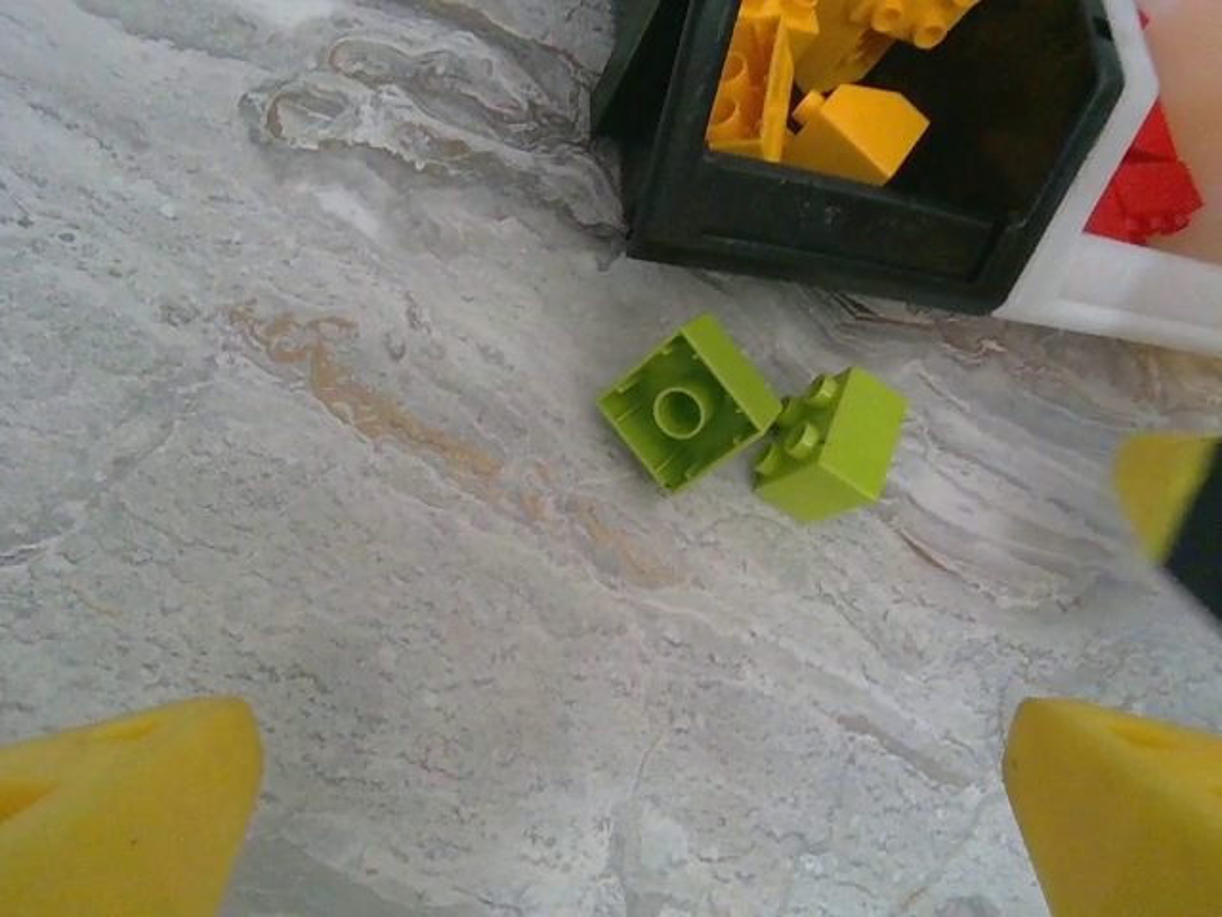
Input: What's the minimum gripper opening that fits around the lime green brick at pixel (x=694, y=405)?
Output: 3.5 cm
Input: Which is farther out, the lime green brick at pixel (x=694, y=405) or the yellow-orange lego at pixel (x=860, y=134)?
Output: The yellow-orange lego
Input: Please determine how far apart the lime green brick at pixel (x=694, y=405) and the orange lego at pixel (x=749, y=115) are.
Output: 8.8 cm
